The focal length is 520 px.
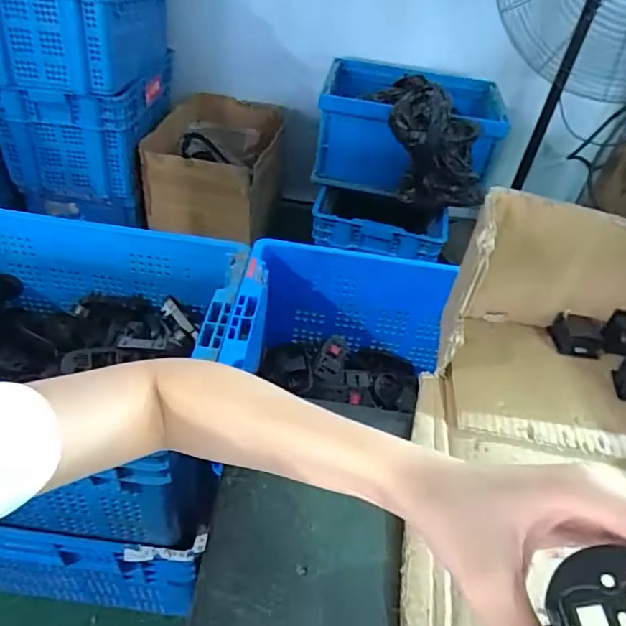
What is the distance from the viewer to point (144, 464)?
59.8 centimetres

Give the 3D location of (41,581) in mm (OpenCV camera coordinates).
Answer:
(-474, 469, 901)

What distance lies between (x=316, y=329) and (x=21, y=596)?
71.1cm

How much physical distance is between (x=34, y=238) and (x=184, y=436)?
67.4 centimetres

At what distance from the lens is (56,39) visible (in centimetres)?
123.7

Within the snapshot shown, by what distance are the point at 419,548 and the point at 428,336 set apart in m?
0.623

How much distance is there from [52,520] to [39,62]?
109.6 cm

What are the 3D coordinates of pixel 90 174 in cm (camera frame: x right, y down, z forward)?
(-63.6, -39.6, 147.9)

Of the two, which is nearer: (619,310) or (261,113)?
(619,310)

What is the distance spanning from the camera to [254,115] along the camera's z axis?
1.839 m

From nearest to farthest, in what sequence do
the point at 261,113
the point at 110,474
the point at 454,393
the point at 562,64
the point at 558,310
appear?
1. the point at 454,393
2. the point at 558,310
3. the point at 110,474
4. the point at 562,64
5. the point at 261,113

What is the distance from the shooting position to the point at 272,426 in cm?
29.8

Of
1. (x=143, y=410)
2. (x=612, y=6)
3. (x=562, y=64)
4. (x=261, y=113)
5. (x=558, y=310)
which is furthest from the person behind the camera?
(x=261, y=113)

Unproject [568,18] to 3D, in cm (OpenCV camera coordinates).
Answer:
(69.9, -80.5, 141.1)

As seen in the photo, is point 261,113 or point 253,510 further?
point 261,113

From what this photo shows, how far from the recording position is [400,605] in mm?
324

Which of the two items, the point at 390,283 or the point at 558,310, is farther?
the point at 390,283

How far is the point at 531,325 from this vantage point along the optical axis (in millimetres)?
538

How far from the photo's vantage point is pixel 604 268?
48.9 centimetres

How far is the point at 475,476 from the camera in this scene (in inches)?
8.59

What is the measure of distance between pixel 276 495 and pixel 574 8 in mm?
1574

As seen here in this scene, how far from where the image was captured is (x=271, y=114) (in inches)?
72.37

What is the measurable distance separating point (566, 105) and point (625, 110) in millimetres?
159
